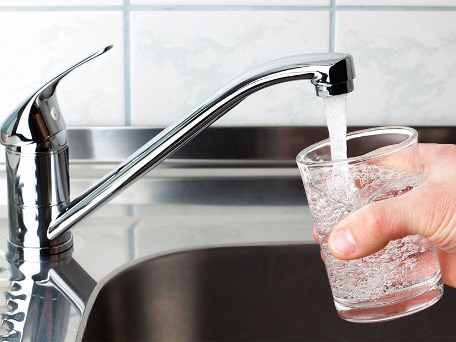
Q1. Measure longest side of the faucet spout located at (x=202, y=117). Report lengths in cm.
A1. Around 19.7 centimetres long.

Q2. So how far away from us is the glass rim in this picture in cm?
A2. Depth: 46.3 centimetres.

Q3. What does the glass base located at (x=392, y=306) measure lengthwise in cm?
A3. Roughly 5.8 centimetres at its longest.

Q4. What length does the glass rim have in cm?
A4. It measures roughly 6.6 centimetres.

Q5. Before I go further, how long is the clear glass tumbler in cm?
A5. About 10.3 centimetres, I think.

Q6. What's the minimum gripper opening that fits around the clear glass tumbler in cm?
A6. I'd say 6.1 centimetres.

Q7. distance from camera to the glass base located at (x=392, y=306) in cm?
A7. I'd say 49.8 centimetres.

